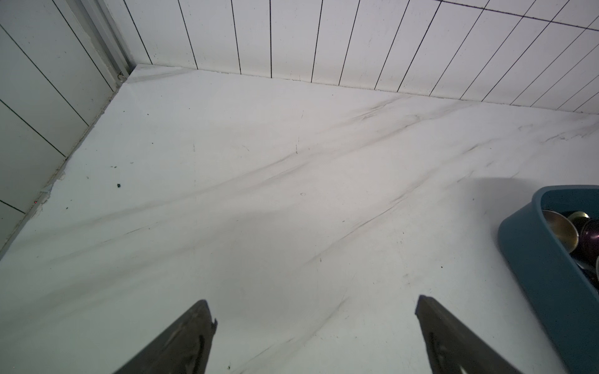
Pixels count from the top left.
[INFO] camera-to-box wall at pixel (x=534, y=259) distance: 22.0 centimetres
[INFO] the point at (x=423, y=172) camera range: 31.0 centimetres
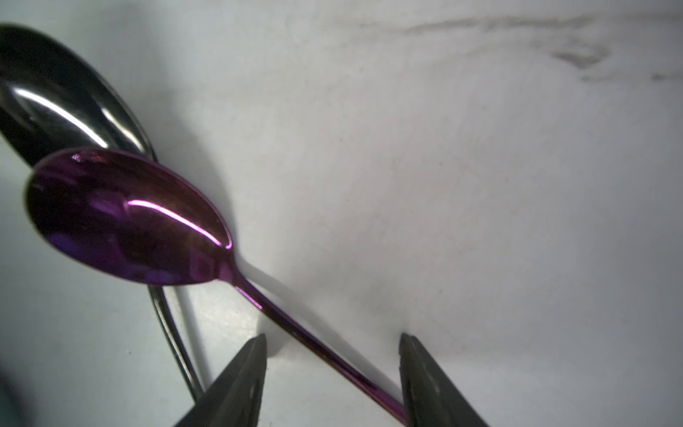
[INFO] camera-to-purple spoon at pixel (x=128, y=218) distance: 7.2 centimetres
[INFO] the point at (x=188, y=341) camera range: 9.7 centimetres
